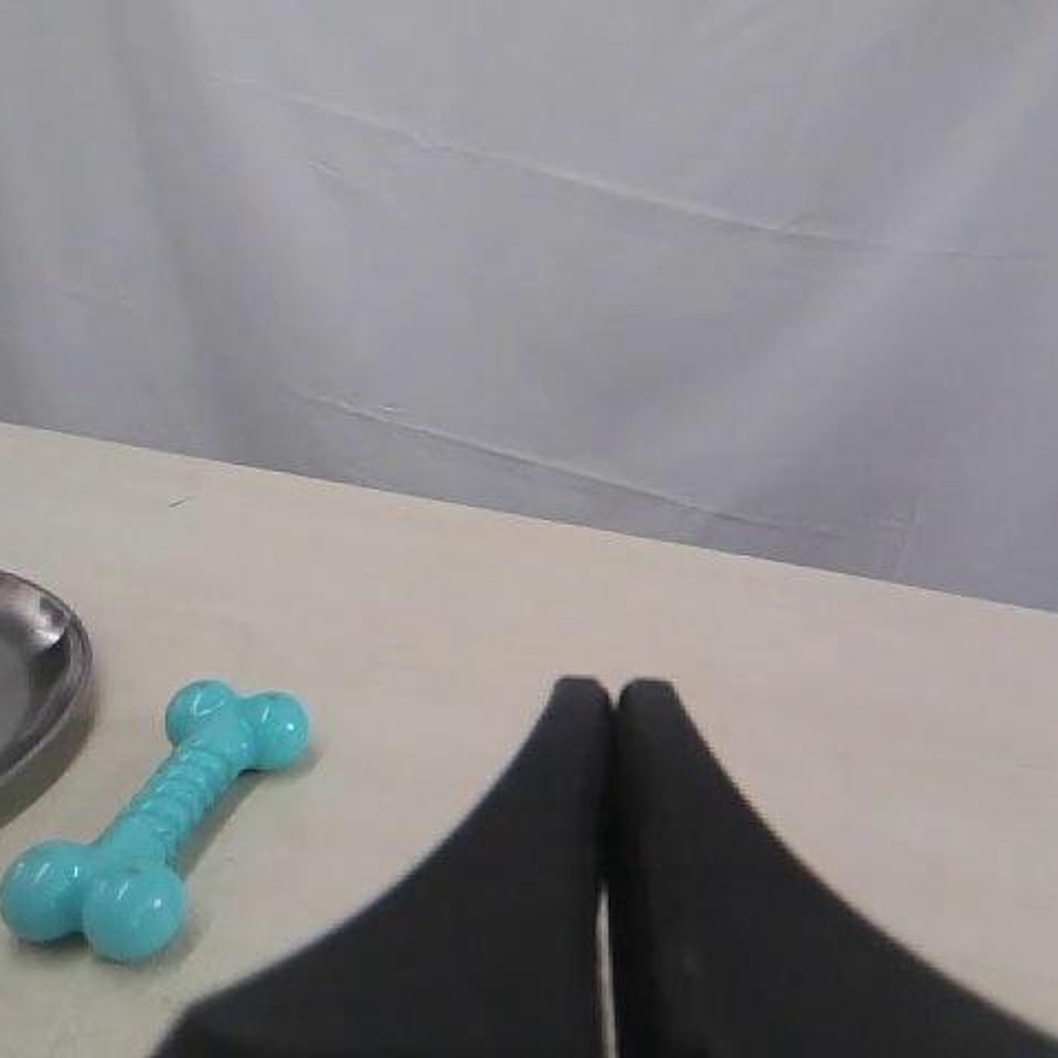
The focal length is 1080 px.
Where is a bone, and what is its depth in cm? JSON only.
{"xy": [113, 891], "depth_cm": 34.9}
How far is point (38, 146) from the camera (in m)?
1.033
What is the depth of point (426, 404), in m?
1.107
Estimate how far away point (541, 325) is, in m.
1.064
